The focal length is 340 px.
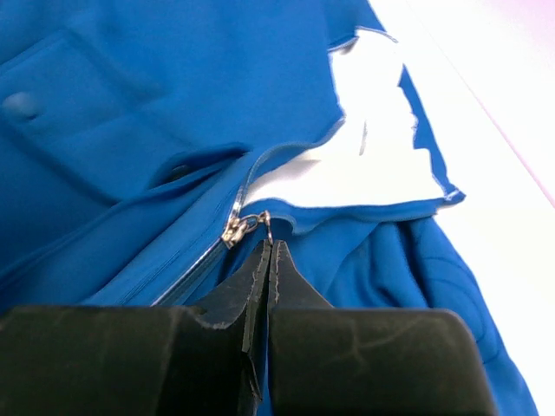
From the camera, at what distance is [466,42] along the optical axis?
527 millimetres

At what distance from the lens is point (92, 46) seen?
226mm

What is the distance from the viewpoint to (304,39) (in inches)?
11.90

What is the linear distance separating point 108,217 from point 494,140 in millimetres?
583

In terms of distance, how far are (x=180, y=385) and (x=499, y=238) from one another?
530 millimetres

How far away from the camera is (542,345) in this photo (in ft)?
1.445

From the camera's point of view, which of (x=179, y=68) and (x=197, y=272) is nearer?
(x=197, y=272)

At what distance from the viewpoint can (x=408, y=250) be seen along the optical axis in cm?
32.6

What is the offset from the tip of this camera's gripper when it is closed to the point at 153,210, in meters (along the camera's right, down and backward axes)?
(-0.074, -0.016, -0.055)

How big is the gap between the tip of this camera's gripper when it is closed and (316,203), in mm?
119

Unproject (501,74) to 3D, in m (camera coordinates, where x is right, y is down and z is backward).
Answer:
(0.338, -0.206, -0.525)

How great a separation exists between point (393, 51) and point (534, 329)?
406 millimetres

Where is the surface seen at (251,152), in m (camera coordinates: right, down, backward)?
(-0.022, -0.036, -0.225)

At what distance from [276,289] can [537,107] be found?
0.611 m

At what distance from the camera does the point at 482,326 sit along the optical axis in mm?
306

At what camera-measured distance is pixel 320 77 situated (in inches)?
11.41

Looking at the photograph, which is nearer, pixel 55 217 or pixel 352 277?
pixel 55 217

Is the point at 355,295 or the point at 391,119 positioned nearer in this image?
the point at 355,295

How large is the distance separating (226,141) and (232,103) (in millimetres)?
36

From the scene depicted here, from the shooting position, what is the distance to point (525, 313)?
44.3 centimetres

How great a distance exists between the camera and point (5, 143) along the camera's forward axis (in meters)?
0.189

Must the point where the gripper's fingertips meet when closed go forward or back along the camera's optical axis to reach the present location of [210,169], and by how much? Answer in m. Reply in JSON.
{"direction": "forward", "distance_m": 0.075}

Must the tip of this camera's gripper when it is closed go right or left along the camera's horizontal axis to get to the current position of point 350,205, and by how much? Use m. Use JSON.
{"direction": "right", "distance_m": 0.060}

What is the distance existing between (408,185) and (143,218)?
0.802 ft

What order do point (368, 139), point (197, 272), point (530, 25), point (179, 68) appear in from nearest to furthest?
point (197, 272), point (179, 68), point (368, 139), point (530, 25)

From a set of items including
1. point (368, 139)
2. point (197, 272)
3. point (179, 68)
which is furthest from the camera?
point (368, 139)

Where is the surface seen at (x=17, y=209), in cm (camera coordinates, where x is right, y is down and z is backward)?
(-15.1, 0.2, -19.0)
